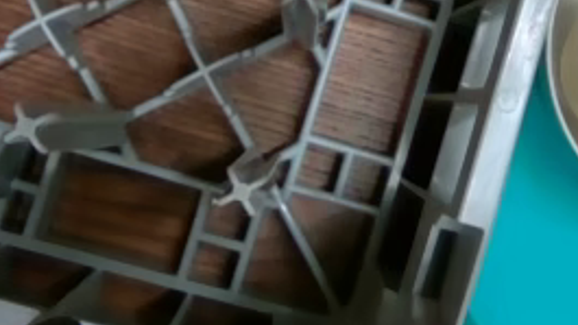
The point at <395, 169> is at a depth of 25.9 cm.
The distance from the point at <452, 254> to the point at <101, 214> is 13.9 cm.
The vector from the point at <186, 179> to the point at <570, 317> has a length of 15.8 cm.
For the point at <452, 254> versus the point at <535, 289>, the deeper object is the point at <535, 289>.
